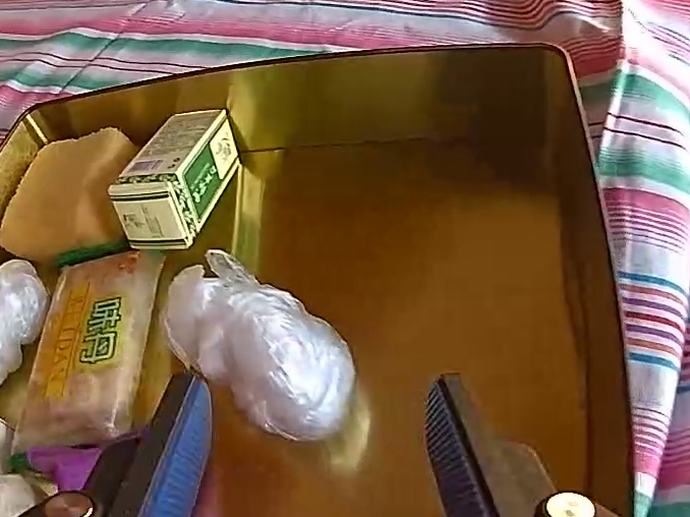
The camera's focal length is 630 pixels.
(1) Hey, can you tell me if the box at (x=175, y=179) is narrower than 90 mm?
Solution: yes
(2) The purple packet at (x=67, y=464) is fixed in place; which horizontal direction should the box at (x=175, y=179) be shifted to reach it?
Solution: left
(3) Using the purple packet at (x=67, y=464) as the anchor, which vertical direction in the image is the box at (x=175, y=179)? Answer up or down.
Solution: up
